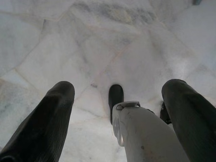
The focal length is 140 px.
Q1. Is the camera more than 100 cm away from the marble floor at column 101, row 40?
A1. No

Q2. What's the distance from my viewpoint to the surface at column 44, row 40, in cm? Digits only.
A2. 61.5

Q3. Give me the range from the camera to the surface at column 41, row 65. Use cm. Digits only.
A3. 62.2

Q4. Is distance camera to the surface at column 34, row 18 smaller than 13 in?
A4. No

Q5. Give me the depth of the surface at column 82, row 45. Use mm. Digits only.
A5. 611

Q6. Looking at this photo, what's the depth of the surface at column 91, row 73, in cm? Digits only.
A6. 61.6

